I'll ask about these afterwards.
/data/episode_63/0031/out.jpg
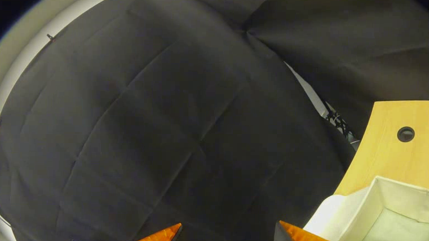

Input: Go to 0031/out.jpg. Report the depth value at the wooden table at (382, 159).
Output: Depth: 29.8 centimeters.
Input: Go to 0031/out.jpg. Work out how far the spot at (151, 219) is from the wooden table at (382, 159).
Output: About 82.0 centimeters.
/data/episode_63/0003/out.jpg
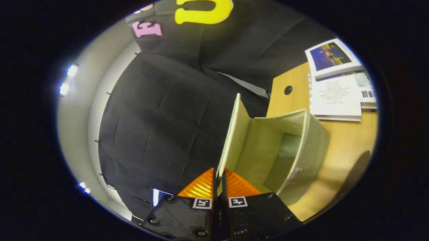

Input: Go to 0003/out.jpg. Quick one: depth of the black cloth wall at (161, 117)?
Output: The black cloth wall at (161, 117) sits about 80.1 centimeters away.
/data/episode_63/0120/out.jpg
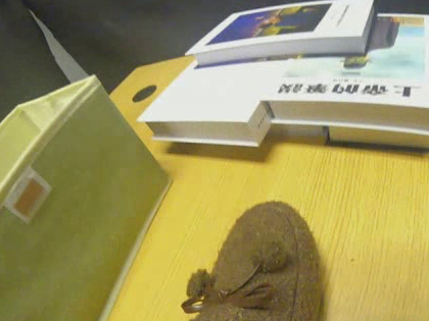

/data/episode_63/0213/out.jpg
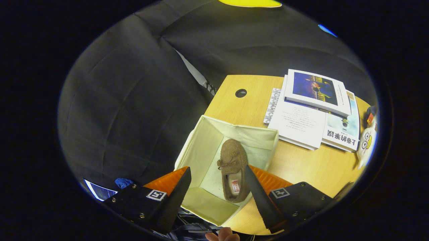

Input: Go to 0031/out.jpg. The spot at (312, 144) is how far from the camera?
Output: It's about 75.9 centimeters away.
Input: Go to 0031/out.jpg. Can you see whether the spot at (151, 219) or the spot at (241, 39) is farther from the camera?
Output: The spot at (241, 39) is the more distant one.
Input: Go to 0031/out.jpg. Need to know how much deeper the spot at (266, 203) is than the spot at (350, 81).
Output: Roughly 15.6 centimeters farther from the camera.
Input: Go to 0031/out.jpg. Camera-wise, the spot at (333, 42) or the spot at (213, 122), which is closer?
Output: It's the spot at (333, 42).
